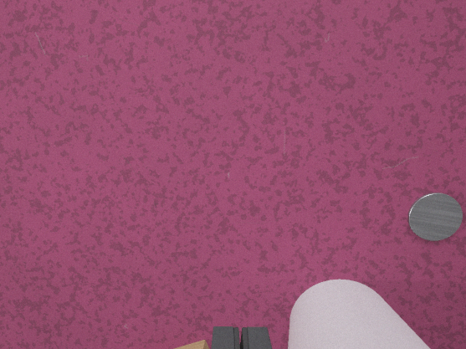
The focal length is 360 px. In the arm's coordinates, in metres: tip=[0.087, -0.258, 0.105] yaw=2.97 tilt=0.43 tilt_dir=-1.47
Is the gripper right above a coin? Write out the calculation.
Coin: pixel (435, 216)
Spot straight below the gripper: (246, 229)
Offset right in the image ~ 0.096 m
Offset up in the image ~ 0.014 m
Image right, in the arm's axes = (cos(yaw), sin(yaw)) = (cos(2.97), sin(2.97)) = (-0.985, 0.171)
Image up, in the arm's axes = (-sin(yaw), cos(yaw)) = (-0.171, -0.985)
Move = offset right * image right + offset up * image up = 0.096 * (-0.985, 0.171) + 0.014 * (-0.171, -0.985) = (-0.097, 0.003) m
New position = tip + move = (0.087, -0.258) + (-0.097, 0.003) = (-0.010, -0.255) m
Distance to move = sqrt((-0.097)**2 + 0.003**2) = 0.097 m
Lined up (within 0.02 m)? 0.097 >= 0.02, so no
